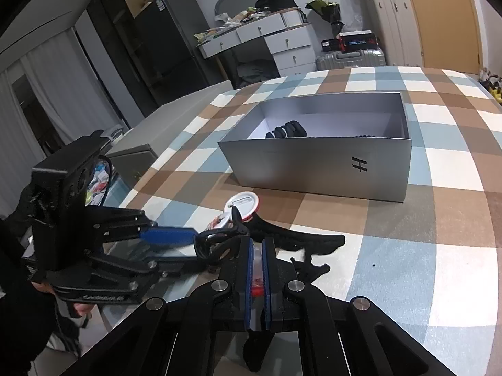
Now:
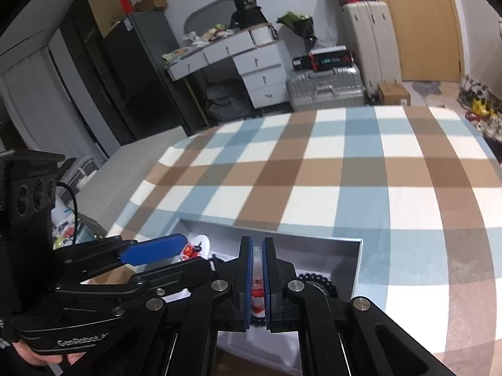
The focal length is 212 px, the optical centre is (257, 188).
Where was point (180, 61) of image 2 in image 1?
[213, 39]
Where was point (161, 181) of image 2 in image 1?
[214, 117]
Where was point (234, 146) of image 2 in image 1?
[282, 89]
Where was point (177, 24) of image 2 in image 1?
[207, 7]
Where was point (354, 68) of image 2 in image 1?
[379, 51]
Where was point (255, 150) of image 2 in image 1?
[303, 90]
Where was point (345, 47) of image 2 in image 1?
[370, 31]
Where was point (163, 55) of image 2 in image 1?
[195, 34]
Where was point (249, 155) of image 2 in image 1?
[297, 92]
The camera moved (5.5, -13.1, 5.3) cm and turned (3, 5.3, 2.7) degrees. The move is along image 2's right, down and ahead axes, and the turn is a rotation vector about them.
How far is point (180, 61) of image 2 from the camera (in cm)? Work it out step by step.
Match in image 1: (213, 39)
Lens distortion: too large to triangulate
Estimated depth ≈ 144.1 cm
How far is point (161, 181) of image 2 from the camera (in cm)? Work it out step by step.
Match in image 1: (214, 117)
Lens distortion: too large to triangulate
Estimated depth ≈ 44.8 cm
